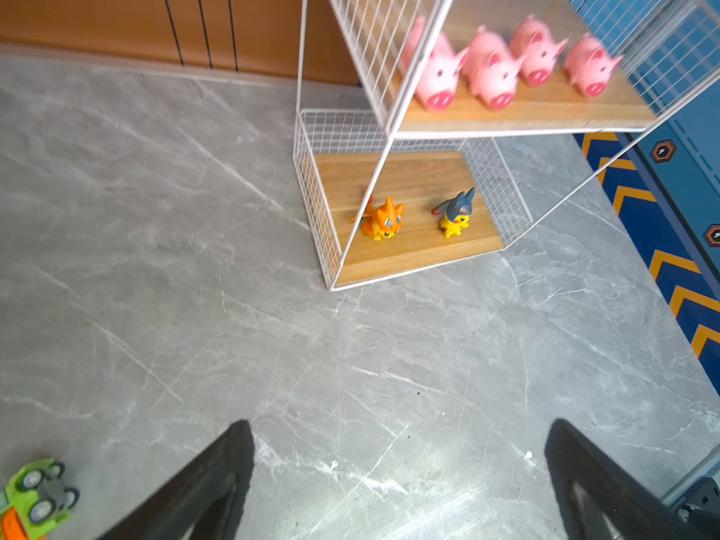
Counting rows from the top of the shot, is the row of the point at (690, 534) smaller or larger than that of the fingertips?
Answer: larger
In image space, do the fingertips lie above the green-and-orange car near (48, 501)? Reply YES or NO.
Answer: YES
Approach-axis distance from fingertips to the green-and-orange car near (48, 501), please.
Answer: 0.065 m
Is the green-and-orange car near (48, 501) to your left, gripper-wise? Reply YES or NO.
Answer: YES
